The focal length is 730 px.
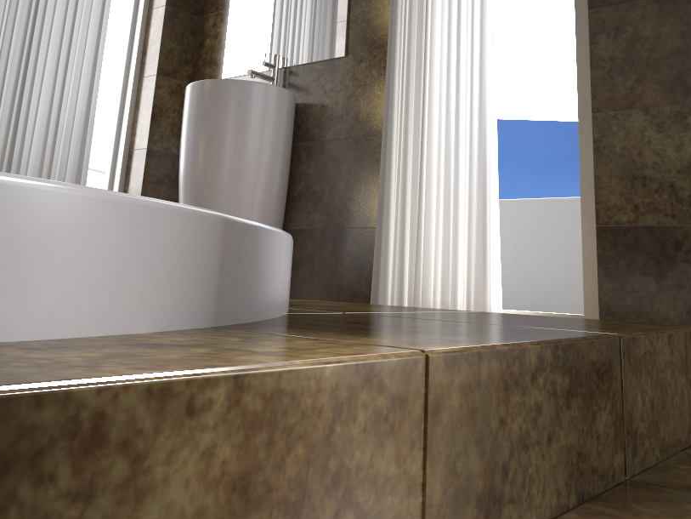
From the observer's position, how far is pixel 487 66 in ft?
8.26

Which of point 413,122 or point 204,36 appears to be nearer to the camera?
point 413,122

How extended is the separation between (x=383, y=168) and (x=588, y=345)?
7.05ft

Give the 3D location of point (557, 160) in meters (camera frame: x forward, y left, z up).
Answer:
(16.67, -4.85, 2.20)

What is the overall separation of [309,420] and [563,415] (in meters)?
0.30

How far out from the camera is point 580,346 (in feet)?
2.12

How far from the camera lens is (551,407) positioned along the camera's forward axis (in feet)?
1.97

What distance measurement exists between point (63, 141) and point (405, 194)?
149 cm

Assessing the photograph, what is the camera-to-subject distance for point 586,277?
2421mm

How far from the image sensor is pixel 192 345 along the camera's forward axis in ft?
1.44

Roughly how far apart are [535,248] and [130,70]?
118 inches

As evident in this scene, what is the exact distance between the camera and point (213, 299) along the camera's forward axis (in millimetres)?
589

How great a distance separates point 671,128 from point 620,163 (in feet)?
0.61

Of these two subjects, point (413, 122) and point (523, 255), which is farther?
point (523, 255)

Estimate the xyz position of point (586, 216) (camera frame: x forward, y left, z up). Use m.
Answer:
(2.42, -0.79, 0.14)

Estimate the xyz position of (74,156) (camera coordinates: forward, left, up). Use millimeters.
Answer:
(3134, 1140, 431)

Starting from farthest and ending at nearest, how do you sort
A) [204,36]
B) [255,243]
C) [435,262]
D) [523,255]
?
1. [523,255]
2. [204,36]
3. [435,262]
4. [255,243]

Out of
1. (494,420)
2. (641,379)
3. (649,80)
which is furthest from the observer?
(649,80)

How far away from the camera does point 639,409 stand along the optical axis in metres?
0.75

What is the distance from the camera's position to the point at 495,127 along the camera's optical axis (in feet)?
8.18

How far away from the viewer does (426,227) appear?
2636mm

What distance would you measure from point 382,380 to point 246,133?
2.50m

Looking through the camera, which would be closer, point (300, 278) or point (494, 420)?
point (494, 420)
